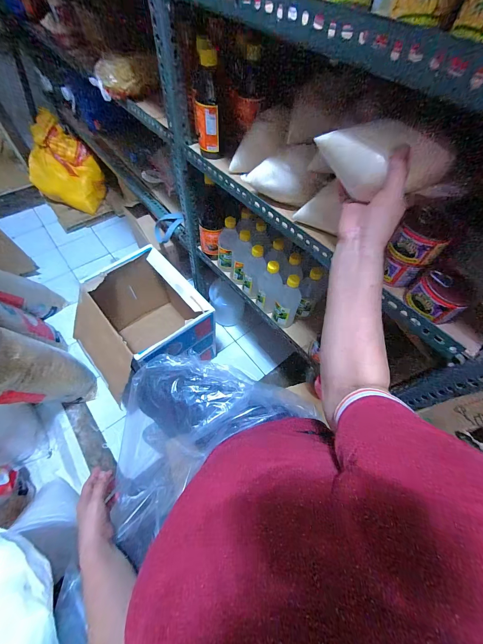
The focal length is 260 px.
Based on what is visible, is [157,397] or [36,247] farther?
[36,247]

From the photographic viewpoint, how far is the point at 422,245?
1.142 feet

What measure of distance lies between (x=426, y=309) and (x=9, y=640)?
0.741 m

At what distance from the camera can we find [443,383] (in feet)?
1.315

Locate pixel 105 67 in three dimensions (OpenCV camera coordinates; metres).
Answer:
(-0.329, -0.618, 0.635)

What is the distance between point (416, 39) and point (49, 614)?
79.2 centimetres

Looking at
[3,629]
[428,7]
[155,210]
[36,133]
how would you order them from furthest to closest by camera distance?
[36,133]
[155,210]
[3,629]
[428,7]

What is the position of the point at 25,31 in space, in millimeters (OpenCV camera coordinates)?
(-869, -1171, 1054)

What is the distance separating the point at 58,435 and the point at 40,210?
1226 mm

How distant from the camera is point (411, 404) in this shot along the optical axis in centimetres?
46.5

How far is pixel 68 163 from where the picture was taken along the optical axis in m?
1.387

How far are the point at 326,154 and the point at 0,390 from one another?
2.796ft

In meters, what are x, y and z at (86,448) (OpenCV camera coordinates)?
(-0.521, 0.425, 0.879)

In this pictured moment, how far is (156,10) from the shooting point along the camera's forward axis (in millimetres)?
430

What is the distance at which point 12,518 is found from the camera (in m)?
0.737

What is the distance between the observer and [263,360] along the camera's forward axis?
1.103 m

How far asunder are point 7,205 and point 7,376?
3.863 feet

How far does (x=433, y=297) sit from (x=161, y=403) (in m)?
0.527

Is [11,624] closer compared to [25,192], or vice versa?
[11,624]

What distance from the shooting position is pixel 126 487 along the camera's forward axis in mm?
560

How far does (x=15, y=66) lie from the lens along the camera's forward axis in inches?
46.12

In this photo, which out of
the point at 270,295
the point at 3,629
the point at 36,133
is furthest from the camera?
the point at 36,133
